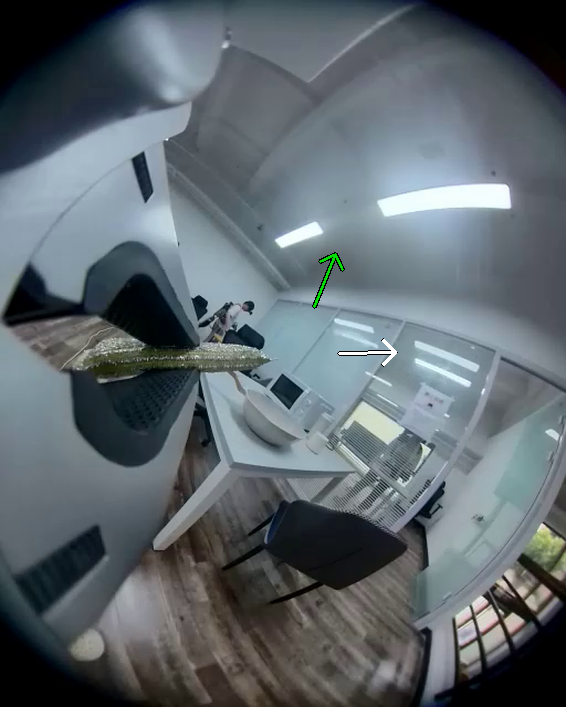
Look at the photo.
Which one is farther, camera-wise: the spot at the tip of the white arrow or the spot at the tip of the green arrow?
the spot at the tip of the green arrow
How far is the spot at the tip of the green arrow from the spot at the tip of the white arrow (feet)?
approximately 6.8 ft
